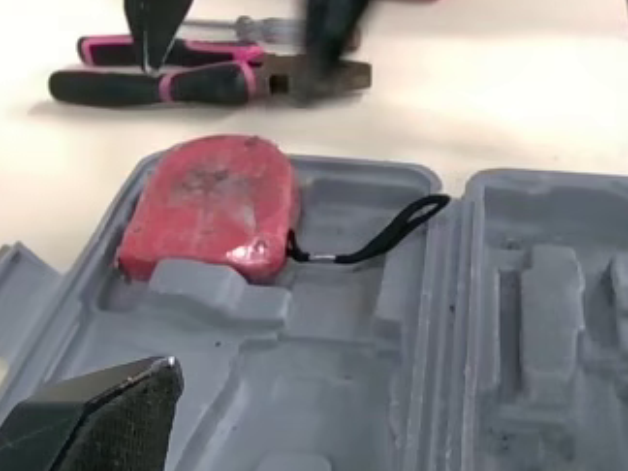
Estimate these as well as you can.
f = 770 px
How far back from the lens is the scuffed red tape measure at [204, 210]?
28.1 centimeters

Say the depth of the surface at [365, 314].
25.4 centimeters

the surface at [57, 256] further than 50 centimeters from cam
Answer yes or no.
no

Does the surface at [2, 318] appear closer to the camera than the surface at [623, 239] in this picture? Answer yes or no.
yes

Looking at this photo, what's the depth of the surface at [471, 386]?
21.6 centimeters

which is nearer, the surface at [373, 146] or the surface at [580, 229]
the surface at [580, 229]

